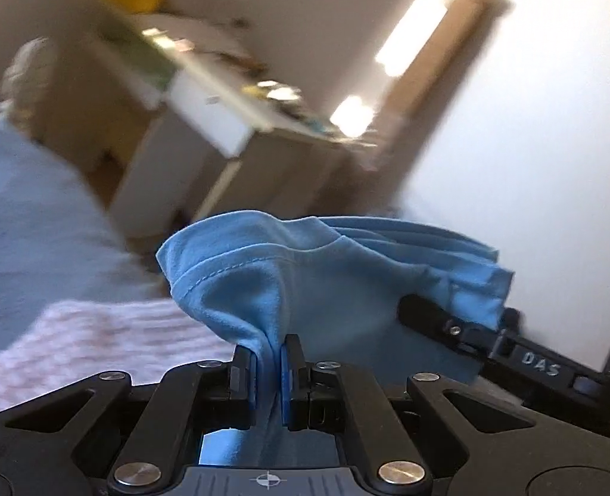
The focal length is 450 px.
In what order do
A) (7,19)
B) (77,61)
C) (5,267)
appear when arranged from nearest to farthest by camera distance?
(5,267)
(7,19)
(77,61)

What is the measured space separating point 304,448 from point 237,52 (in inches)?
51.25

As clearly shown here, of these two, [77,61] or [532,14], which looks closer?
[532,14]

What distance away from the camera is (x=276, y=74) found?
140.3 centimetres

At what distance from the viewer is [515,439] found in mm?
71

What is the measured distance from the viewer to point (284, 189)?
49.54 inches

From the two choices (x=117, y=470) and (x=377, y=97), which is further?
(x=377, y=97)

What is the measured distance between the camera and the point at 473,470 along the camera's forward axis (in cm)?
6.4

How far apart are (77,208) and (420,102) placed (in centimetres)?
97.7

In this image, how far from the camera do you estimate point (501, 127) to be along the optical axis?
112.2 cm

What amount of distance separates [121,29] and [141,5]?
0.301 ft

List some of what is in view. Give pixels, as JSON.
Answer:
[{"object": "soft light-blue cotton garment", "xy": [327, 288]}]

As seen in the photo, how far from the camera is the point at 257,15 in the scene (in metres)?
1.42

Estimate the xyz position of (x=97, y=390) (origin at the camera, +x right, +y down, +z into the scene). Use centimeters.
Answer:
(-4.4, 3.1, 8.4)

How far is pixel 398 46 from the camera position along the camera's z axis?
1.23 m

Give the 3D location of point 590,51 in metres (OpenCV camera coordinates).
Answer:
(0.828, -0.545, 0.975)

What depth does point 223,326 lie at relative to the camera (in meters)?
0.14

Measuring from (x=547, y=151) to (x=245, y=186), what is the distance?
2.730ft
